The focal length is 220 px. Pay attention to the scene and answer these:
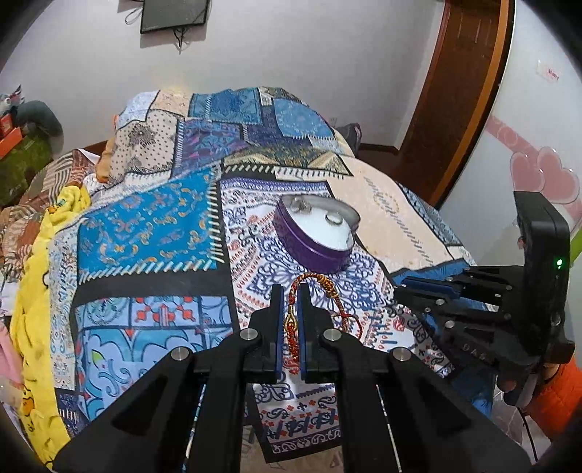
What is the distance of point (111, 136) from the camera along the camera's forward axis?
1.657 ft

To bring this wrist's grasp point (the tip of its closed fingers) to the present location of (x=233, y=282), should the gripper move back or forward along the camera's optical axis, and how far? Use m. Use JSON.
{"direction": "forward", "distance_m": 0.081}

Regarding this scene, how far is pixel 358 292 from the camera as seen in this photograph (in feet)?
0.698

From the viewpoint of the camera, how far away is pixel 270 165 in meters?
0.344

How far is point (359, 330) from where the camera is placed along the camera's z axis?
18.5 centimetres

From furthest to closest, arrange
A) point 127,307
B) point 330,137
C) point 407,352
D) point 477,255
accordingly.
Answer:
point 477,255 > point 330,137 > point 127,307 > point 407,352

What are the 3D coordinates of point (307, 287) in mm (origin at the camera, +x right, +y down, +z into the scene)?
(9, 28, 118)

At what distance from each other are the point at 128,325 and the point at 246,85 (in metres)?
1.549

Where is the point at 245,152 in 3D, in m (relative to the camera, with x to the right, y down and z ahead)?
(-0.086, -0.153, 0.392)

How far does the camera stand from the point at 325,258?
0.703 feet

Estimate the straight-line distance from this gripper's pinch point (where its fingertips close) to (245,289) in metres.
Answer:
0.091

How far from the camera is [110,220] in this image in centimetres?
22.1

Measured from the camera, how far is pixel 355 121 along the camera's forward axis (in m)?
1.757

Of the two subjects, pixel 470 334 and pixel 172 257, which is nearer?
pixel 470 334

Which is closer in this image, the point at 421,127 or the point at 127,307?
the point at 127,307

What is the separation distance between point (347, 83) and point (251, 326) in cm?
189.1

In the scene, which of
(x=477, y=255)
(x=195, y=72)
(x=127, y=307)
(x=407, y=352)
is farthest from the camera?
(x=195, y=72)

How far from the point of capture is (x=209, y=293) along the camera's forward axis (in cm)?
19.3

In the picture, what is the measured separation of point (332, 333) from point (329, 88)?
1816 millimetres

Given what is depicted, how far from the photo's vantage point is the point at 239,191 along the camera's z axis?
11.51 inches

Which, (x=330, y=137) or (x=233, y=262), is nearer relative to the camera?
(x=233, y=262)

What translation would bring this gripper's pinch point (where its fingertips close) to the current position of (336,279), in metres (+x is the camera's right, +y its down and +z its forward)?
(0.046, 0.012, 0.094)

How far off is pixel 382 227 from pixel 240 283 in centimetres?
22.3

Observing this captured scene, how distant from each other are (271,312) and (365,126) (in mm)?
2130

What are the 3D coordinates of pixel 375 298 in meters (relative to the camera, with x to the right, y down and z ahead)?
(0.085, 0.065, 0.209)

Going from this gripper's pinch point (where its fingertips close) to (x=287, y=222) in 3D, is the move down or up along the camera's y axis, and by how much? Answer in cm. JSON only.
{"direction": "up", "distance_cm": 4.7}
